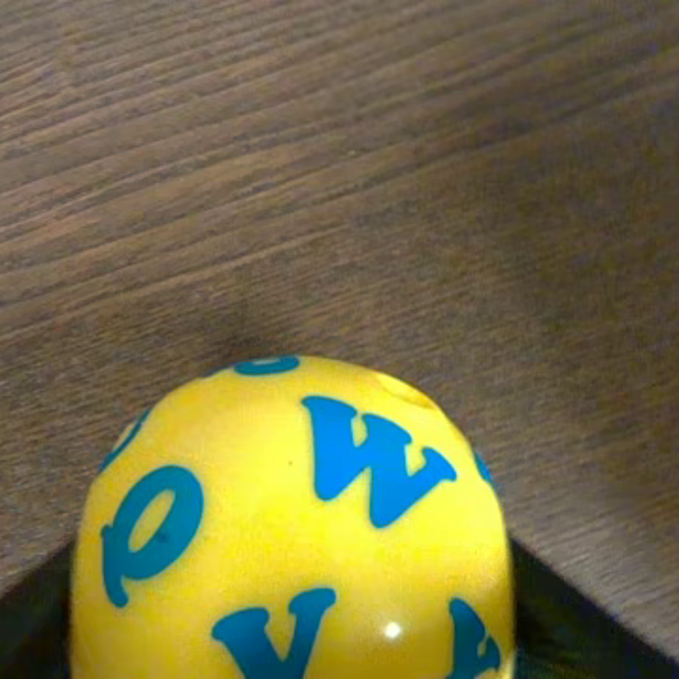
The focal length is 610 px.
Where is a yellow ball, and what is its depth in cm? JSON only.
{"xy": [291, 540], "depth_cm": 6.7}
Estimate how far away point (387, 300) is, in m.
0.131
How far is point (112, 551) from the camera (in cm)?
7.2
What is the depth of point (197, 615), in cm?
6.5
